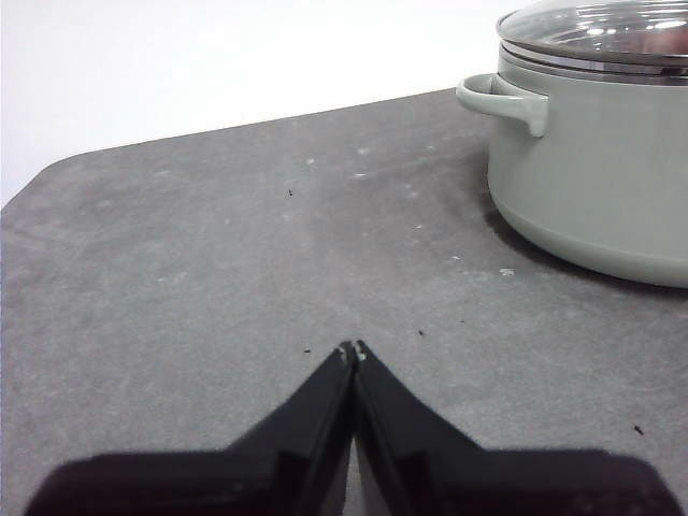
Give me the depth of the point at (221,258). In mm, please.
422 mm.
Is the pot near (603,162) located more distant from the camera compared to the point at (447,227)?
No.
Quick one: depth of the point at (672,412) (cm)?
24.3 cm.
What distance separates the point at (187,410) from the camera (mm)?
287 mm.
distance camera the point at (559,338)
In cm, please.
29.5 cm.
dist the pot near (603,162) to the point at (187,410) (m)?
0.278 m.
